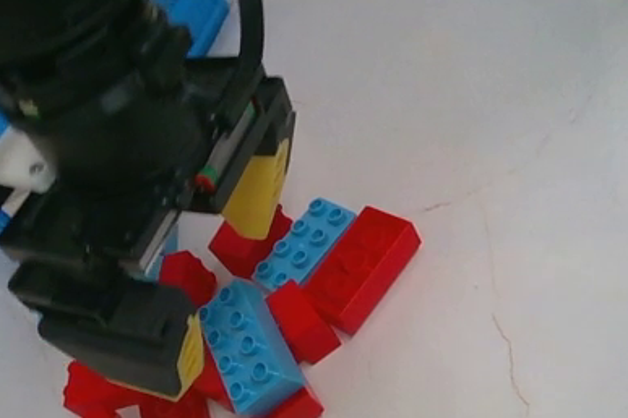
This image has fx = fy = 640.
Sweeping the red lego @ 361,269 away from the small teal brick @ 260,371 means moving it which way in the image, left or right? right
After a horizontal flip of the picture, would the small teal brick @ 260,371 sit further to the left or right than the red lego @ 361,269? right
